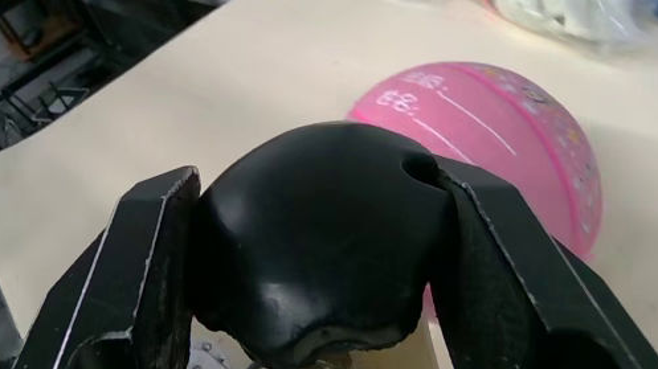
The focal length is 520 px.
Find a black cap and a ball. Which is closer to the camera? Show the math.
Black cap: at (311, 229), depth ≈ 7.5 cm
Ball: at (503, 127), depth ≈ 28.8 cm
Comparison: 7.5 < 28.8
Answer: black cap
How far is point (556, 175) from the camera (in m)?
0.28
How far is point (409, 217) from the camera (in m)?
0.08
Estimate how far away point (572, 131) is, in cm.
30.4
